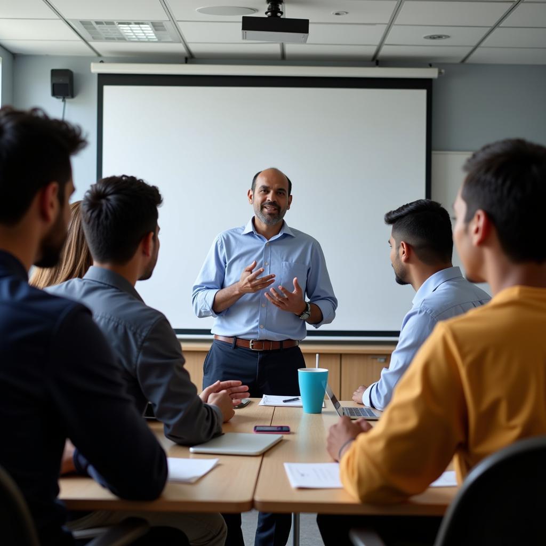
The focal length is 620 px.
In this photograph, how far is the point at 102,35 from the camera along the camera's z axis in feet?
14.5

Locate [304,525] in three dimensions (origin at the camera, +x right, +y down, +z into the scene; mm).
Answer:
(166, 1342, 3318)

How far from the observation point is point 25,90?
16.0 ft

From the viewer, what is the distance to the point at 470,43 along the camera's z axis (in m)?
4.45

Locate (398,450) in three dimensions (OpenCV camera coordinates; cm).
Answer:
(22, 31, 111)

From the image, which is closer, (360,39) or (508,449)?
(508,449)

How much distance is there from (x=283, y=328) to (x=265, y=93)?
226 cm

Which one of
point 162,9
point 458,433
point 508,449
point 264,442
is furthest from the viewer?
point 162,9

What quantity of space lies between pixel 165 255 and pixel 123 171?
28.2 inches

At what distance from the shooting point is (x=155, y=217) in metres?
1.72

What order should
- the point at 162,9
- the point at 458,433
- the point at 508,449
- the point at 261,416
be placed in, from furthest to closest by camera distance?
the point at 162,9 > the point at 261,416 > the point at 458,433 > the point at 508,449

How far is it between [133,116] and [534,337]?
421 centimetres

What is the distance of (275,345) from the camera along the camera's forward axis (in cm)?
315

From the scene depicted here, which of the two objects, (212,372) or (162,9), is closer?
(212,372)

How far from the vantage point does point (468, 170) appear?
4.00 feet

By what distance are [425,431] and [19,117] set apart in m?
0.92

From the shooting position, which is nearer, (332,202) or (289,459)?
(289,459)

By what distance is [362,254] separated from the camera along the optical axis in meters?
4.77

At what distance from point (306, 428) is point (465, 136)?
143 inches

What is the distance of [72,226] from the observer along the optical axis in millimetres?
2197

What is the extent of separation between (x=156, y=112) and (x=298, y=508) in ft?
13.3

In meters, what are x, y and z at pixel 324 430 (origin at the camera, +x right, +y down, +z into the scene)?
(0.15, 0.46, 1.82)

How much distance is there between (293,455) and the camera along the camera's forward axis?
156cm
